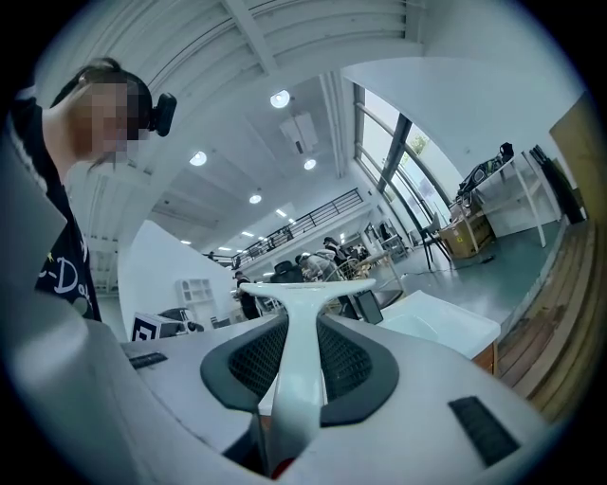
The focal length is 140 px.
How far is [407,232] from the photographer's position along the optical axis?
14.422 feet

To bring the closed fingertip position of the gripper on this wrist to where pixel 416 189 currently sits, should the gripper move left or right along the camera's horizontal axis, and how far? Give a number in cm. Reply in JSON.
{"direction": "right", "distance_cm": 286.4}

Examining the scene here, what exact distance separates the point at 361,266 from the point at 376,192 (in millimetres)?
4972

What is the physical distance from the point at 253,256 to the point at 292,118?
6332mm

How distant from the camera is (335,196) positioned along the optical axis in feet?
21.573

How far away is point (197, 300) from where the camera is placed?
295.5cm

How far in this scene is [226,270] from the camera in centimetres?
480.1

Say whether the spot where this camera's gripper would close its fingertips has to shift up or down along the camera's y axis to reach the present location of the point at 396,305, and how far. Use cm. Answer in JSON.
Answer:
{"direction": "down", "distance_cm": 20.9}

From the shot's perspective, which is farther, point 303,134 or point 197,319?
point 303,134

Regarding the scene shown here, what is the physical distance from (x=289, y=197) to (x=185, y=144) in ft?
16.131

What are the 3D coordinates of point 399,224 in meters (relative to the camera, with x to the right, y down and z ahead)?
(3.390, -0.546, 4.534)

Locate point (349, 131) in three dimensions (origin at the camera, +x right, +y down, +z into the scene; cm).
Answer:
(153.7, -374.7, 408.1)

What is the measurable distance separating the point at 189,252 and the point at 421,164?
21.065ft

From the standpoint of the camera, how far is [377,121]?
2.801 metres

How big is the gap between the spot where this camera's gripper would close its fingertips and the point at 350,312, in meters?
0.486

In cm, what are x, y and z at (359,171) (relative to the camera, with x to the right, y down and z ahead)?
(227.6, -282.0, 534.3)

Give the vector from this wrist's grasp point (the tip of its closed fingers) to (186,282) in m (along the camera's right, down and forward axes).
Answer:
(-2.981, 1.024, 2.821)

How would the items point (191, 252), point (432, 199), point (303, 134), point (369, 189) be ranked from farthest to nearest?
point (369, 189), point (303, 134), point (191, 252), point (432, 199)

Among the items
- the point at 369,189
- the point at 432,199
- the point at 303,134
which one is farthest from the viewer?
the point at 369,189

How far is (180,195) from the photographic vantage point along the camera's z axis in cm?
468.0

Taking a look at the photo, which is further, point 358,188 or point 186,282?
point 358,188

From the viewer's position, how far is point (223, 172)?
491.7 cm

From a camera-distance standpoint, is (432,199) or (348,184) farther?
(348,184)

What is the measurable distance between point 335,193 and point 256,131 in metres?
4.296

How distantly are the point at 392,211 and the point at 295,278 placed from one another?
14.872 feet

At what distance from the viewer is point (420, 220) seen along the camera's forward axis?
3377 mm

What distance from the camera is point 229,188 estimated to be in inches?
226.24
